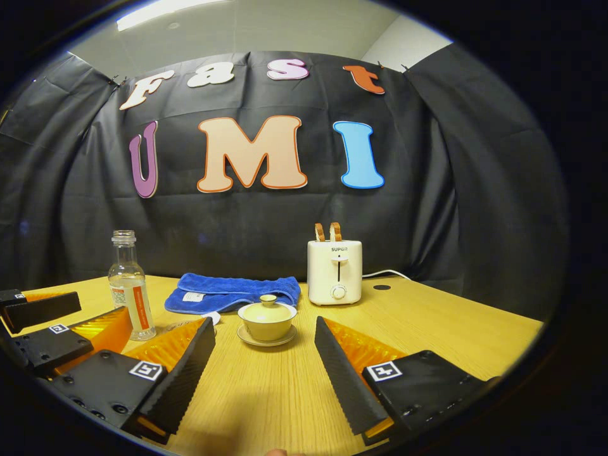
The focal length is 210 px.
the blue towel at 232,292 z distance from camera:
44.1 cm
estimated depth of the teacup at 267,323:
24.9 cm
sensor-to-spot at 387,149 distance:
69.5 cm
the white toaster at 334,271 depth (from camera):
45.2 cm
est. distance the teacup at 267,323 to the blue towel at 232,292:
23.0 cm
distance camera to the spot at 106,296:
31.9 cm
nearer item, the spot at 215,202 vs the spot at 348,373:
the spot at 348,373
